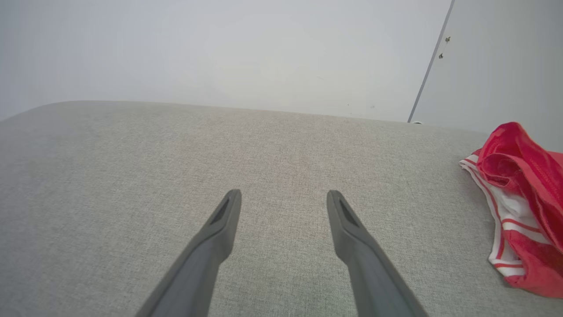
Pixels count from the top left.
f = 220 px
> So how far away from us is the spot at (484, 98) in this picture? I need it in inches.
23.0
> So how far away from us is the garment near (524, 207) in this picture? I need it in inches.
7.1
> So how far away from us is the spot at (70, 156) in this picture? I need it in inches.
11.3
